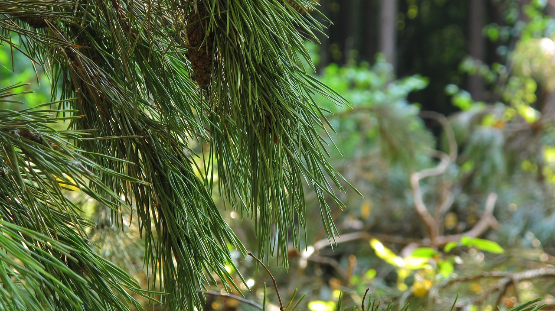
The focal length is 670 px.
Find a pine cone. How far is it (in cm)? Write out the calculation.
Position in the image: (198, 50)
Endpoints: (198, 4), (203, 88)
Size in pixels = √((203 - 198)² + (88 - 4)²) = 84 px
Physical size ≈ 6.0 cm
Depth = focal length · physical size / size in pixels = 670 · 6.0 / 84 = 47.9 cm
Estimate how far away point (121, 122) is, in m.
0.499
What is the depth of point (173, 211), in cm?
49.3
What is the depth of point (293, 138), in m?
0.471
